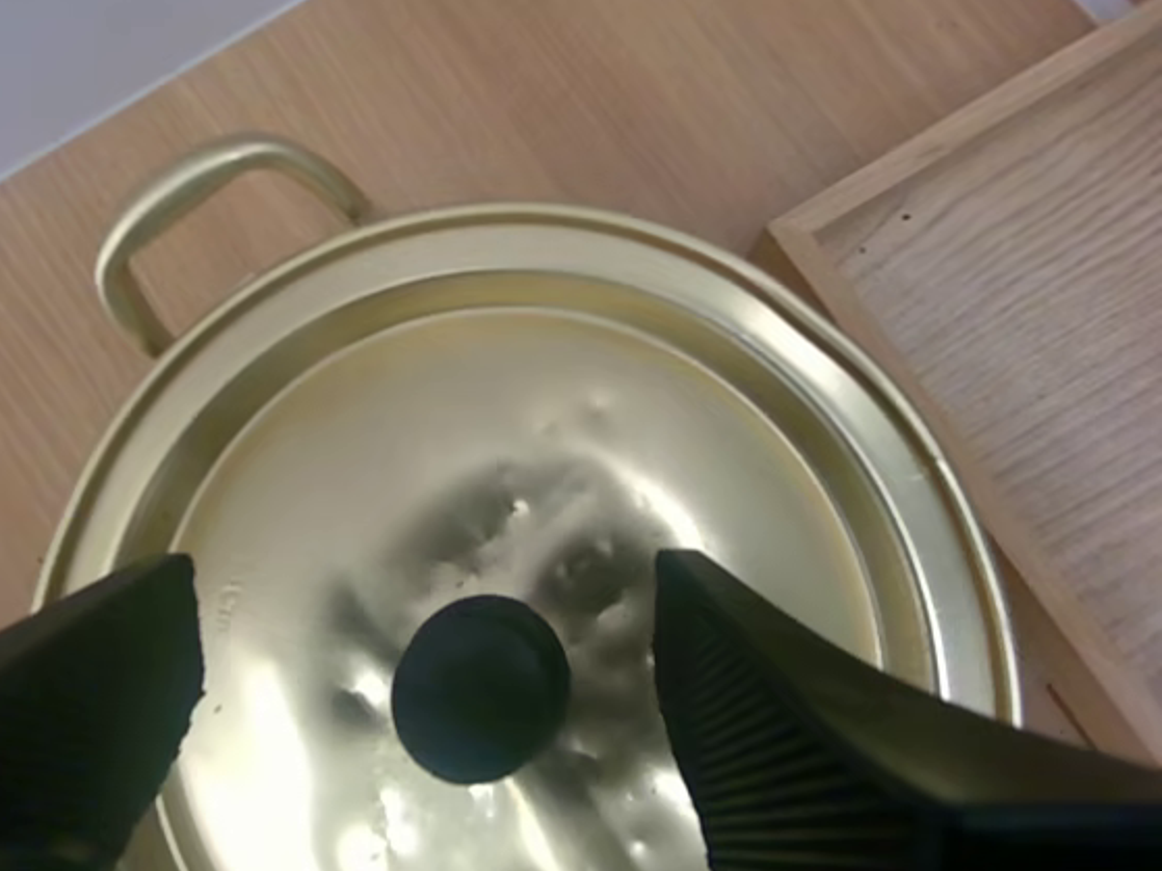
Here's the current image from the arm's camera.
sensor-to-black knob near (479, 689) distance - 4.6 inches
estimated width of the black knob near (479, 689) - 1.1 inches
